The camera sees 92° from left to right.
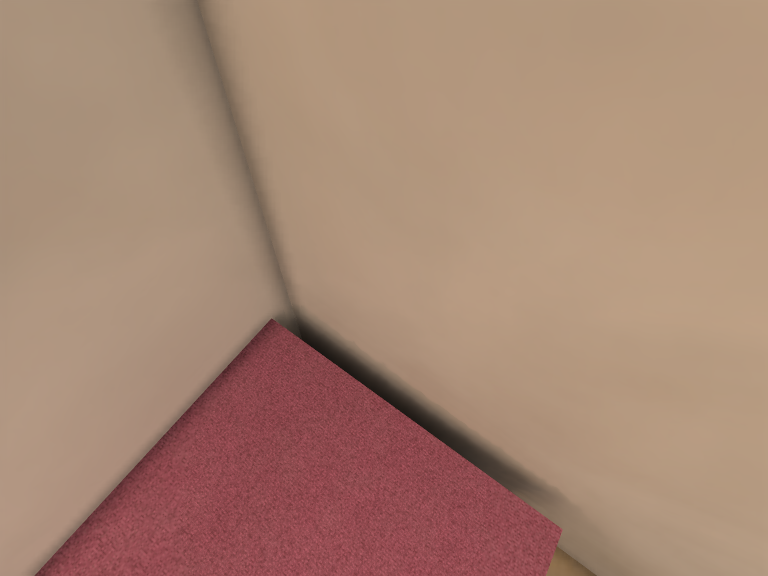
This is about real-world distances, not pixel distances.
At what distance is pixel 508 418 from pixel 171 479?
51.0 cm

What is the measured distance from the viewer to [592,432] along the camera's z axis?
0.399 meters

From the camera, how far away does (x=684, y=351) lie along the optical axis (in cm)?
24.2

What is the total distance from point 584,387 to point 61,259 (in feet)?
1.481

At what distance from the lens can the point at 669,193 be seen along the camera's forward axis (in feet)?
0.577

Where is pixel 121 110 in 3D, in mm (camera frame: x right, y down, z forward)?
(-185, -125, 262)

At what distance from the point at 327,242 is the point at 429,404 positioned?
403mm

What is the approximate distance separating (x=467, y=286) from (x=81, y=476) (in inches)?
20.84

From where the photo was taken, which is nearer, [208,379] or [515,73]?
[515,73]

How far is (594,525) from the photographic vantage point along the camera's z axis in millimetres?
649

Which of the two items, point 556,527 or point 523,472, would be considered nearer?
point 556,527

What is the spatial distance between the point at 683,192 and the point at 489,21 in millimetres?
119

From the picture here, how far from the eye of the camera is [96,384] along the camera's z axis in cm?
39.6

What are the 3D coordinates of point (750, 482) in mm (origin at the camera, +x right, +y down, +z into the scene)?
(299, 159, 303)

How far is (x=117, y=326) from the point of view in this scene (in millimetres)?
375

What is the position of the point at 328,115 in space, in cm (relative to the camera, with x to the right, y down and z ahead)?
(-4.1, -12.7, 27.3)

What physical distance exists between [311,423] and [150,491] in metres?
0.250

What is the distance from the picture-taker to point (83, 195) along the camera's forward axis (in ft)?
0.896

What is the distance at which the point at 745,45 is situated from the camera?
127 mm

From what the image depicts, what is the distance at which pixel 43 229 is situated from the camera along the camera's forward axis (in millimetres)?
263

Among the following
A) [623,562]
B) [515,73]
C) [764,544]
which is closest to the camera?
[515,73]

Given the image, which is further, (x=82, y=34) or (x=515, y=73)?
(x=82, y=34)

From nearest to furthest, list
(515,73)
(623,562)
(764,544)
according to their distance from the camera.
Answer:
(515,73), (764,544), (623,562)
